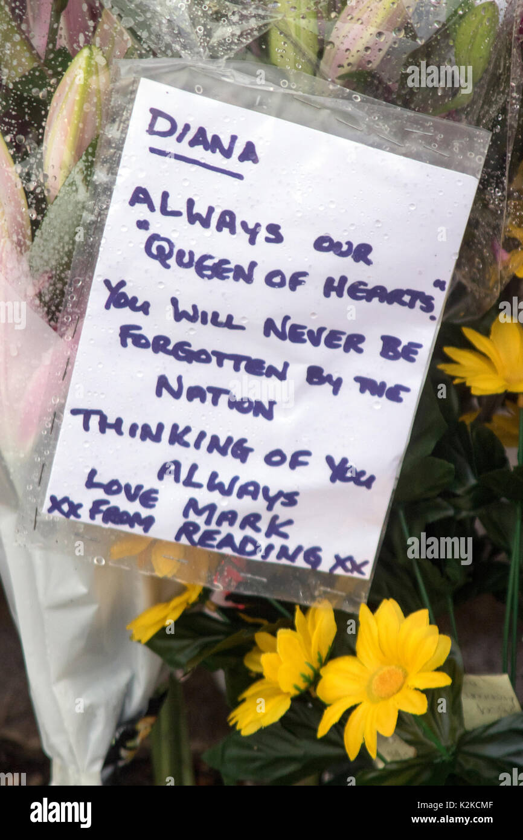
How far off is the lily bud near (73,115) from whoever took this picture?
Around 417 mm
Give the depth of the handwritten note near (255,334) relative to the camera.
Around 429 mm
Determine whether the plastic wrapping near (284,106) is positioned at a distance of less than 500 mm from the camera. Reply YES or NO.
YES
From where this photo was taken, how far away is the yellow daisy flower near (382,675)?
Around 429 mm
